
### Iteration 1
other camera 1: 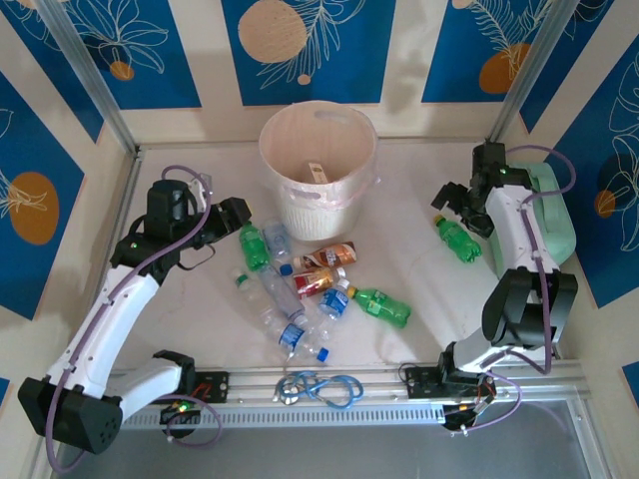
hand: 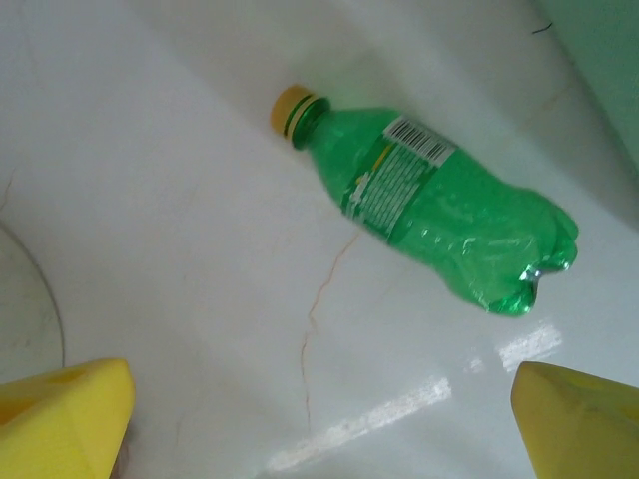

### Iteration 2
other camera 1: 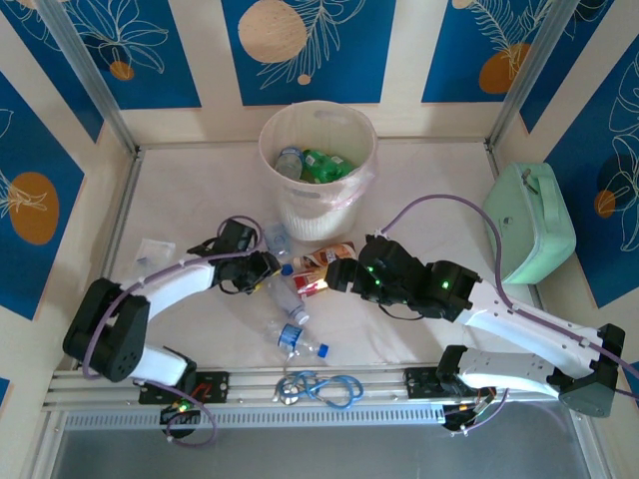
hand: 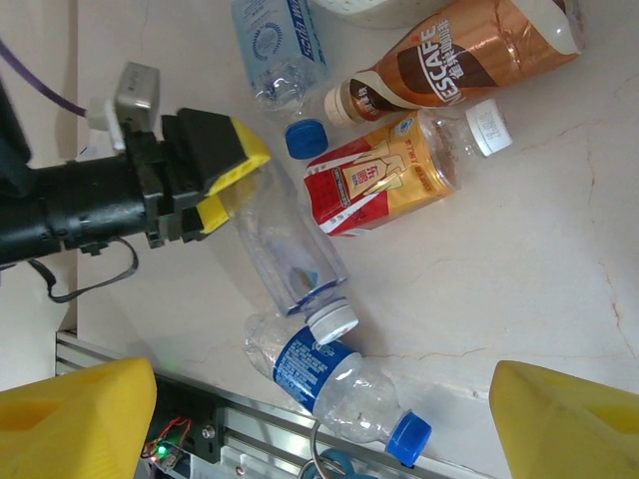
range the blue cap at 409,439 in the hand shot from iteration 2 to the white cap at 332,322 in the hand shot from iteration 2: 89 mm
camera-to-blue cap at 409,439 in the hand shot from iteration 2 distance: 253 mm
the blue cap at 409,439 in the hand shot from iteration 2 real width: 21 mm
